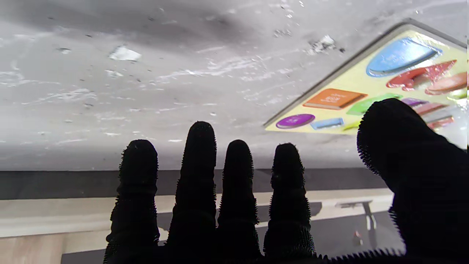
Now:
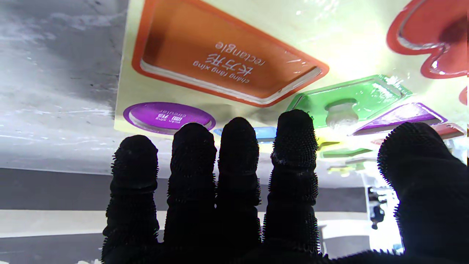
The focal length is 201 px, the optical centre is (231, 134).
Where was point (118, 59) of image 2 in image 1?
[293, 103]
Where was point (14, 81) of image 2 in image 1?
[246, 115]
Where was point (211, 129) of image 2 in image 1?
[309, 124]
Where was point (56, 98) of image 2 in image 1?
[253, 119]
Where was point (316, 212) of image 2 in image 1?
[361, 190]
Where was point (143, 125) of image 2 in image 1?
[280, 126]
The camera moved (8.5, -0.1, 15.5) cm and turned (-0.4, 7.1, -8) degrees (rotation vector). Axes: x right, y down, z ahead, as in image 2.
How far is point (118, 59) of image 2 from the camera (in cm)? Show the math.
Match in image 1: (293, 103)
Lens distortion: small
With the camera's turn undone = (293, 103) rotated by (0.4, -7.1, 8) degrees = (270, 110)
Shift in x = 270 - 118 = 152 px
Pixels from centre = 270 - 231 = 39 px
Depth = (focal length × move right - pixels from centre × move ahead) / shift = (201 × 8.5 - 39 × 15.5) / 152 = (1708.5 - 604.5) / 152 = 1104 / 152 = 7.3 cm
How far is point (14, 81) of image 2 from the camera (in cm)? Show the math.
Match in image 1: (246, 115)
Lens distortion: too large to triangulate
Estimated depth ≈ 8.5 cm
